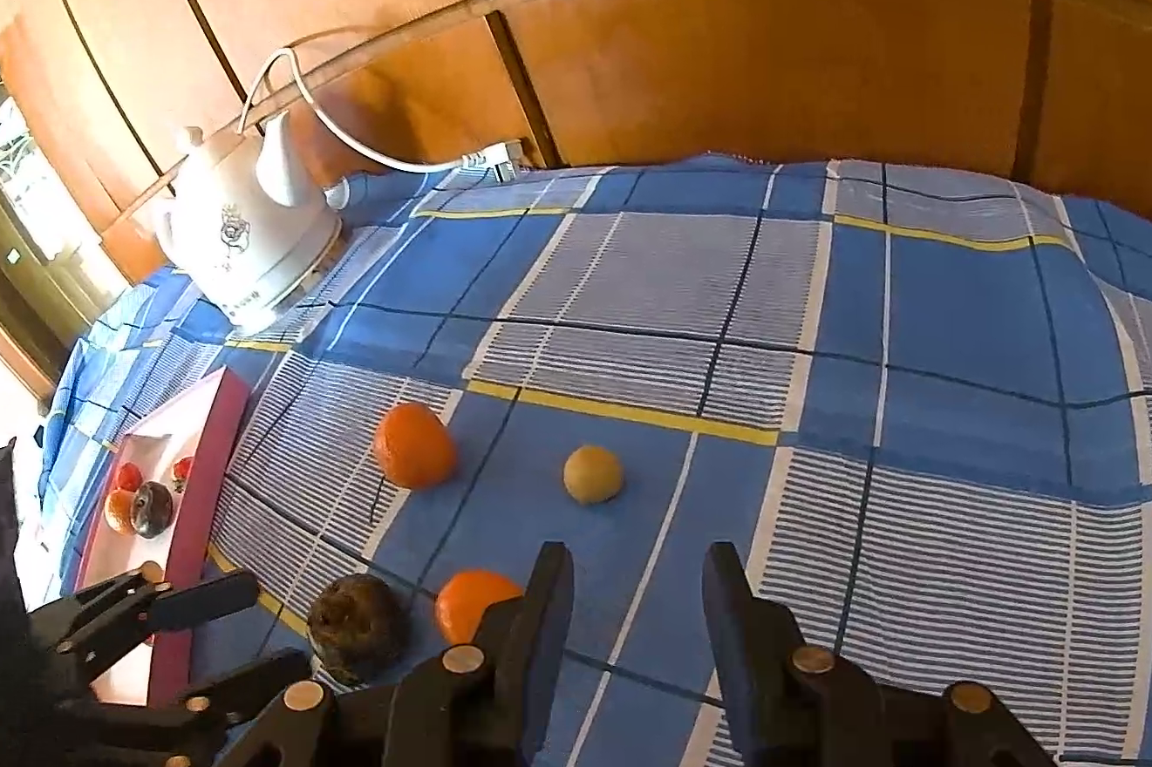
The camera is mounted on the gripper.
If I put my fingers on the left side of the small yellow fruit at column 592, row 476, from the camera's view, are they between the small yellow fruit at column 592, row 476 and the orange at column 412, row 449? yes
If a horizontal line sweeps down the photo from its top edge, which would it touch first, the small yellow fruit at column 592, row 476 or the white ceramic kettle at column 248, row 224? the white ceramic kettle
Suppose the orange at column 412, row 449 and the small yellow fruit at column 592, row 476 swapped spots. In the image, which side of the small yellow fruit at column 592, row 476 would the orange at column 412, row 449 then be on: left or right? right
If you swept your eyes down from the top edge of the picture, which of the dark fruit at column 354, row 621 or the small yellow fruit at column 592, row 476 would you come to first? the small yellow fruit
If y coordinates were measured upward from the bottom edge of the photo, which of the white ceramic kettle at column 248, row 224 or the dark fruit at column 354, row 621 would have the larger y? the white ceramic kettle
